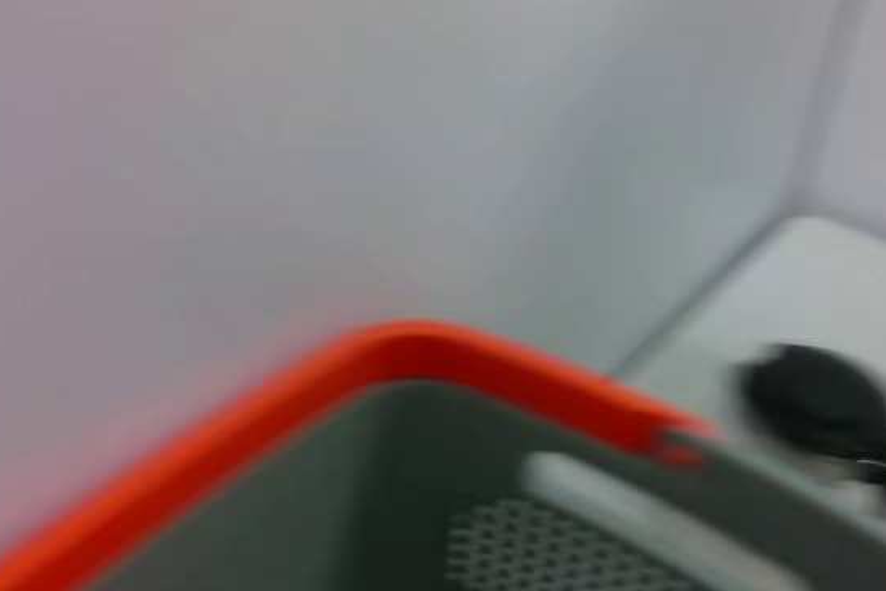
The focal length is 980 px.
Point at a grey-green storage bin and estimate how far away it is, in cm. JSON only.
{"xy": [360, 561], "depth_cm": 44.2}
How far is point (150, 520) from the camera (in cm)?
32.2
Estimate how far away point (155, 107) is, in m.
0.276
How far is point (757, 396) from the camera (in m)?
0.508
